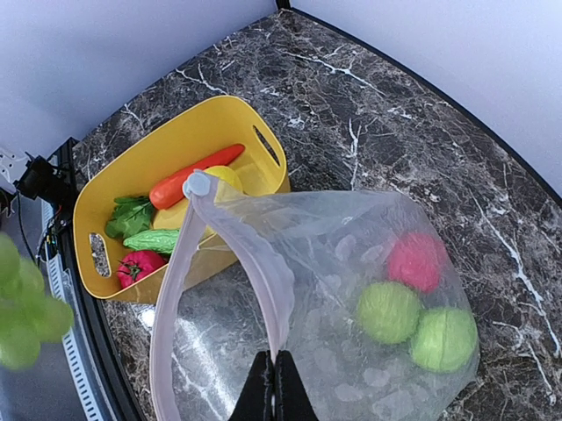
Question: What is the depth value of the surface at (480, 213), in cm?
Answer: 36.0 cm

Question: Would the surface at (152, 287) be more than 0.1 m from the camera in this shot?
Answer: Yes

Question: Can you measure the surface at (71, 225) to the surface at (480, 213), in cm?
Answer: 75.1 cm

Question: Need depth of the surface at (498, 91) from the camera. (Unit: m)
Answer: 0.363 m

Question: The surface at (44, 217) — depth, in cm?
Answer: 58.7 cm

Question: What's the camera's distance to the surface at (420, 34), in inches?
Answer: 17.2 in

